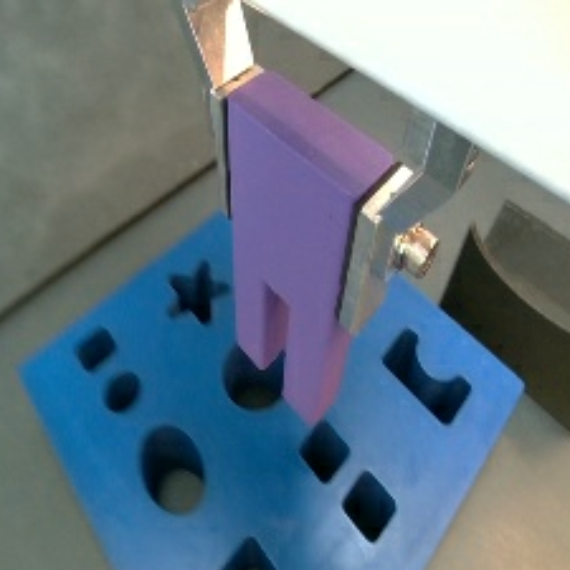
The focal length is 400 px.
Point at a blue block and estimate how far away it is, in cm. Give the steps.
Location: (343, 518)
Edge pixels: (59, 337), (432, 551)
Span in the image = √((432 - 59)² + (551 - 337)²) = 430 px
Physical span ≈ 24.2 cm
Depth = focal length · physical span / span in the image = 400 · 24.2 / 430 = 22.5 cm
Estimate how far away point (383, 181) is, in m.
0.113
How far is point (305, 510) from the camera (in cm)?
20.9
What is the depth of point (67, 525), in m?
0.252
